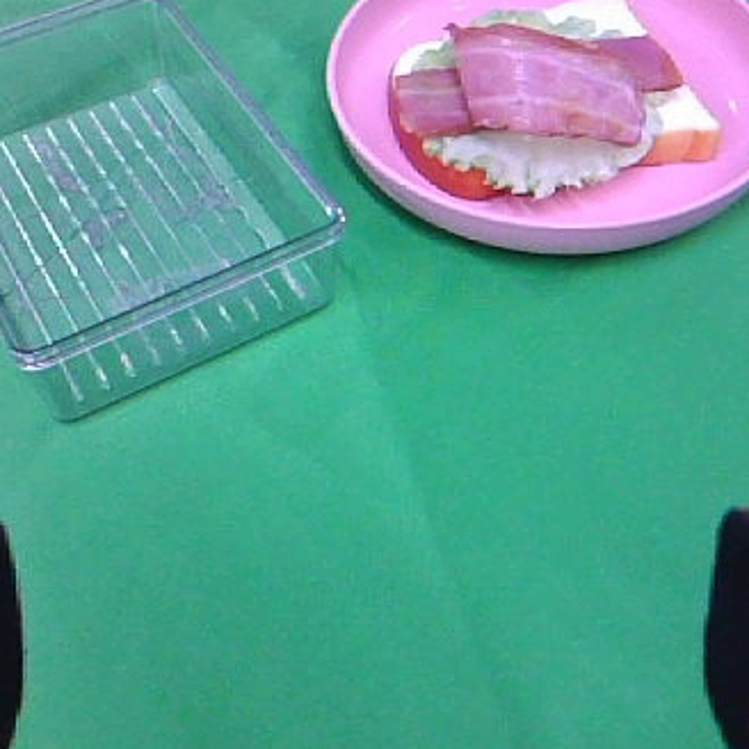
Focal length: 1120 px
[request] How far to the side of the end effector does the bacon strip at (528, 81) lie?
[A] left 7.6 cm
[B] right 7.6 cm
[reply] [B] right 7.6 cm
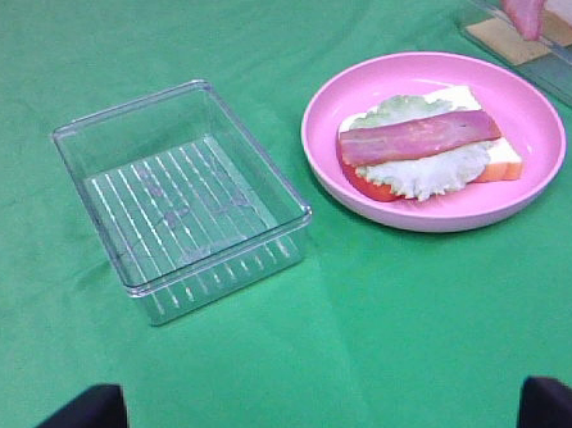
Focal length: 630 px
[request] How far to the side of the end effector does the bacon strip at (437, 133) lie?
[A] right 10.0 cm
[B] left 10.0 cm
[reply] [A] right 10.0 cm
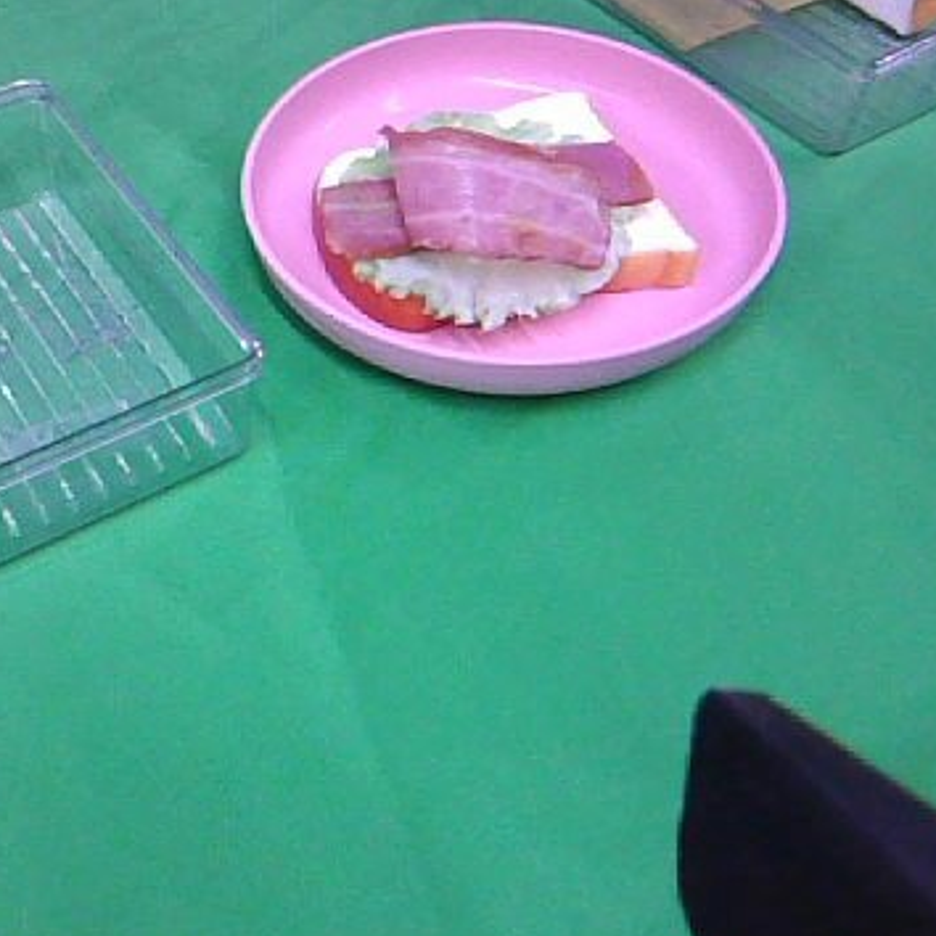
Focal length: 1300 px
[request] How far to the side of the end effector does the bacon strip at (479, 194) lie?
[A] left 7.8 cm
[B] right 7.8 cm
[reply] [B] right 7.8 cm
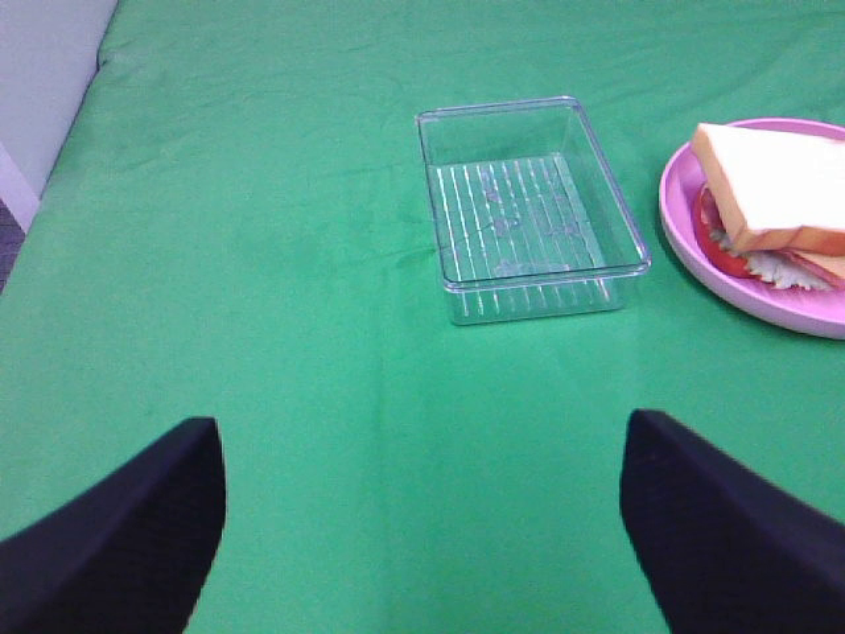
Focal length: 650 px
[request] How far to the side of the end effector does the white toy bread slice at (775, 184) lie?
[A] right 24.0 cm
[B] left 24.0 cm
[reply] [A] right 24.0 cm
